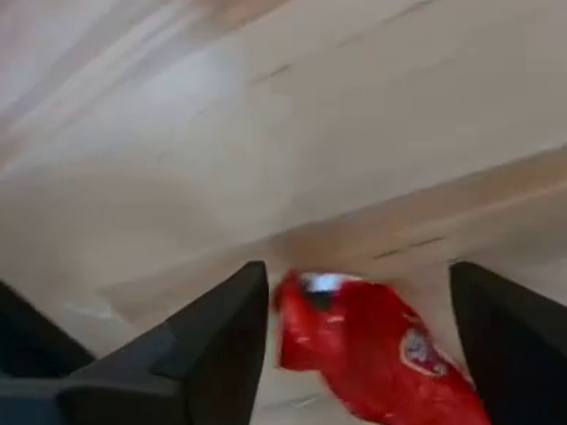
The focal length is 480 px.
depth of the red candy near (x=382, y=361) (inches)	4
